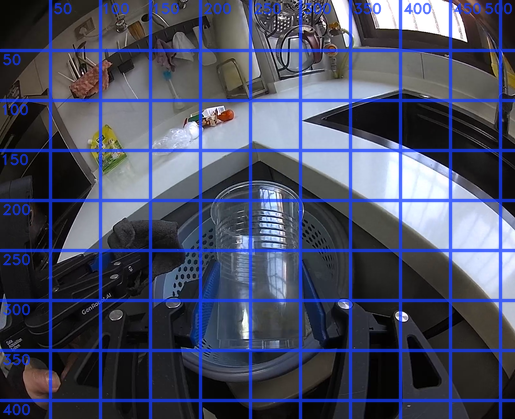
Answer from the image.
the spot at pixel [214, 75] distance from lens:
654 mm
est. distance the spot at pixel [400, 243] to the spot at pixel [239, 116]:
462 mm
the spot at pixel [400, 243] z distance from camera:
129 mm
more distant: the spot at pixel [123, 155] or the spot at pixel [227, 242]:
The spot at pixel [123, 155]
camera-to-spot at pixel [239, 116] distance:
455 mm
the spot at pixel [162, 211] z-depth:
281 mm
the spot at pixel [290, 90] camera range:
548 mm
